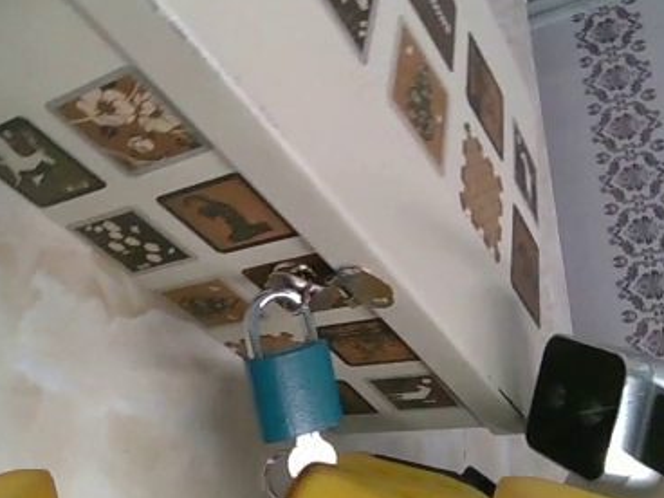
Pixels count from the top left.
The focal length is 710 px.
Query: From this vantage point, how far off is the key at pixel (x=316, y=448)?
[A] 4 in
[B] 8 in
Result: B
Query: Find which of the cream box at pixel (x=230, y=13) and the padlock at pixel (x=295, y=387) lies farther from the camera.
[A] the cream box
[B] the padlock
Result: B
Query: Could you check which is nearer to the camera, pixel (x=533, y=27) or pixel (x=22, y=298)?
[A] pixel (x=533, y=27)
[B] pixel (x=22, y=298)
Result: B
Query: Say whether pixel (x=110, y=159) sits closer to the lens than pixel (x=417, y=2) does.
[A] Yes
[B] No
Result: A
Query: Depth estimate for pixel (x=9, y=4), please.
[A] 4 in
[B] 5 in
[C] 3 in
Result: B
